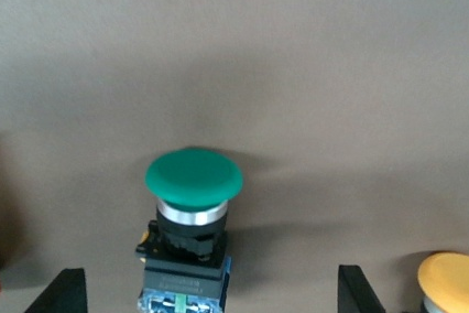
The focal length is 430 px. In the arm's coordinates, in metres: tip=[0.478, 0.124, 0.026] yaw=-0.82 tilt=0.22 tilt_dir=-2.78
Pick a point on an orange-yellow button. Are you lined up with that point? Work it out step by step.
Orange-yellow button: pixel (467, 291)
Where the gripper would land: (218, 259)
Offset right in the image ≈ 0.102 m
Offset up in the image ≈ -0.013 m
Image right, in the arm's axes = (cos(yaw), sin(yaw)) = (cos(-0.82), sin(-0.82)) = (0.682, -0.731)
Image up, in the arm's axes = (-sin(yaw), cos(yaw)) = (0.731, 0.682)
Move = offset right * image right + offset up * image up = 0.102 * (0.682, -0.731) + (-0.013) * (0.731, 0.682) = (0.060, -0.083) m
New position = tip + move = (0.478, 0.124) + (0.060, -0.083) = (0.538, 0.041) m
Distance to move = sqrt(0.060^2 + (-0.083)^2) = 0.102 m
Lined up (within 0.02 m)? 0.102 >= 0.02, so no
